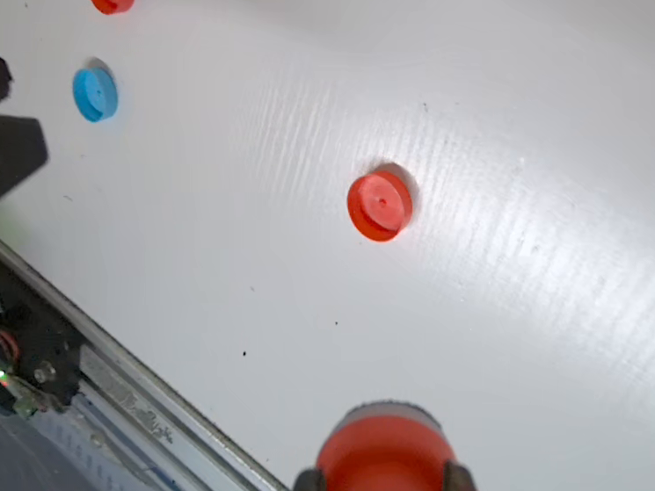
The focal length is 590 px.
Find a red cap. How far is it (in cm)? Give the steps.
Pixel: (378, 201)
Edges: (365, 175), (395, 235)
Span in the image = √((395 − 365)² + (235 − 175)²) = 67 px
Real span ≈ 2.5 cm
Depth = focal length × real span ÷ span in the image = 590 × 2.5 ÷ 67 = 22.0 cm
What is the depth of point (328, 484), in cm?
9.5
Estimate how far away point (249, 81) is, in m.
0.25
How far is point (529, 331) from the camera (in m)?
0.22
